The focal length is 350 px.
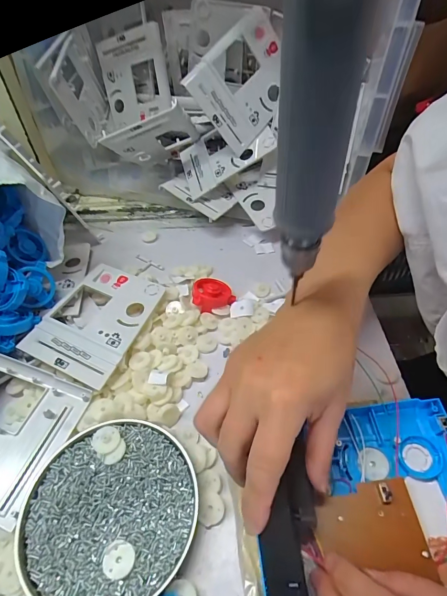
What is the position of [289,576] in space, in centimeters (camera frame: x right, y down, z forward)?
(3.9, 16.3, 20.4)

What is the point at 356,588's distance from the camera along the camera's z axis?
0.646 ft

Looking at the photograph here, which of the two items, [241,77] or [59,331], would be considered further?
[241,77]

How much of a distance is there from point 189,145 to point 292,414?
0.505 meters

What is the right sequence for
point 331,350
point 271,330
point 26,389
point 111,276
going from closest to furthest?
point 331,350 → point 271,330 → point 26,389 → point 111,276

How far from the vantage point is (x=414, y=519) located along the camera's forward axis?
241mm

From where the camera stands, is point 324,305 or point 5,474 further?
point 5,474

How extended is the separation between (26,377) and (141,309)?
0.134 m

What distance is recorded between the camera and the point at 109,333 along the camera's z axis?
382mm

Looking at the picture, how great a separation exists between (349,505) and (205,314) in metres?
0.245

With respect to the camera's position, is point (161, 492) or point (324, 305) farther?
point (161, 492)

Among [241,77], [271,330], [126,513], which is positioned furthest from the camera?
[241,77]

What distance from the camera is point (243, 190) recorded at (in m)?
0.531

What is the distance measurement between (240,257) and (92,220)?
0.260 m

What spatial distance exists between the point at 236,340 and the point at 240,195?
9.46 inches

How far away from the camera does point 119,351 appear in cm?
36.9

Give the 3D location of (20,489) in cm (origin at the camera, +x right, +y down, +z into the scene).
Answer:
(-17.0, 16.0, 29.2)

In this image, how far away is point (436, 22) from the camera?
54.4cm

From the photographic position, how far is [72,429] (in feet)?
1.078

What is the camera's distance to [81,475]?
0.962 ft

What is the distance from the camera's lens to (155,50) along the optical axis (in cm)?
53.7

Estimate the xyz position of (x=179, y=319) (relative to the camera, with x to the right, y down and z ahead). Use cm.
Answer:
(-5.2, 2.5, 41.0)

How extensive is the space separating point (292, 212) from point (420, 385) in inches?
15.48
